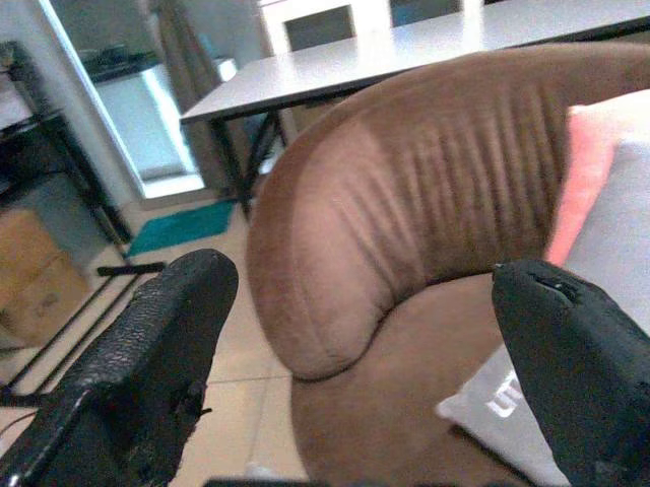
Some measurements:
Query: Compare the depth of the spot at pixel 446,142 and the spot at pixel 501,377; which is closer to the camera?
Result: spot at pixel 501,377
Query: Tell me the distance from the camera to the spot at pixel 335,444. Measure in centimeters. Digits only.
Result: 58.2
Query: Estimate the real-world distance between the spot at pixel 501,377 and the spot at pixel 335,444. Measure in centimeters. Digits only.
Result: 26.7
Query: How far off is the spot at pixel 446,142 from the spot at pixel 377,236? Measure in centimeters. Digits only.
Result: 20.5
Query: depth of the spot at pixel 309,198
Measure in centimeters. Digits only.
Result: 64.0
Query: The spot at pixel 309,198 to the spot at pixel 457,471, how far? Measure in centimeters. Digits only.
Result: 41.3
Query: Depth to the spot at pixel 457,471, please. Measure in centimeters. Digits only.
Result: 48.5
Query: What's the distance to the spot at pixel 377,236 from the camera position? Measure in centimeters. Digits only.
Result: 70.9
